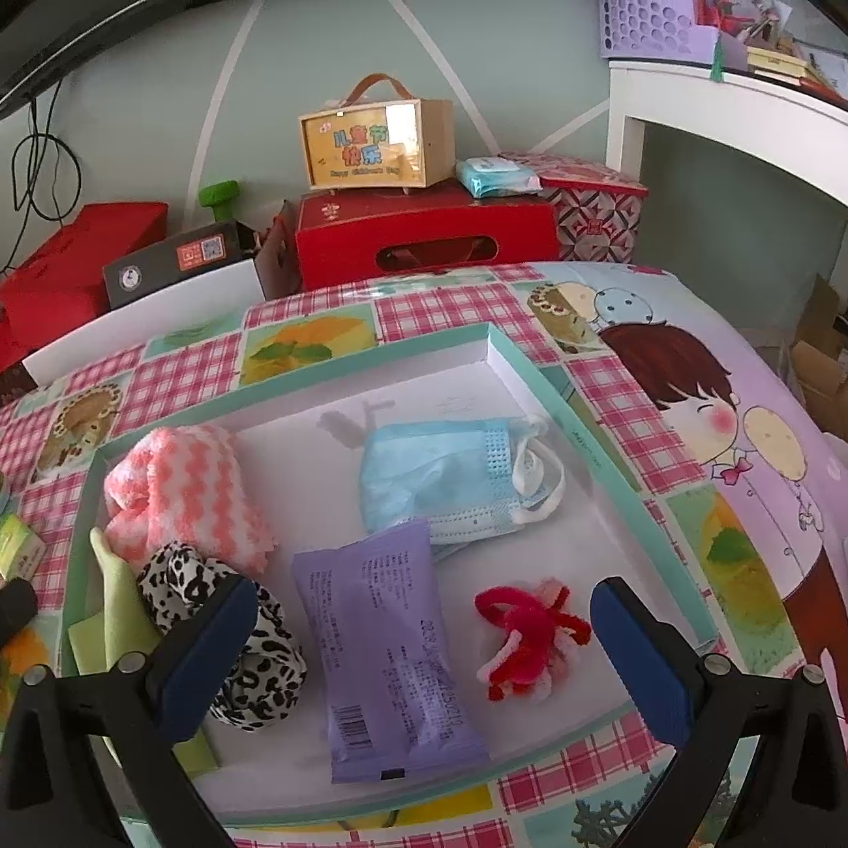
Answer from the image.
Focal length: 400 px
Query: If this photo were flipped horizontally, which side would the green cloth at (114, 601) be on, right or left?
A: right B: left
Result: A
Query: Say someone nudges the pink-and-white fuzzy cloth at (186, 496) straight away from the middle of the picture. Would it slide right or left?
A: left B: right
Result: A
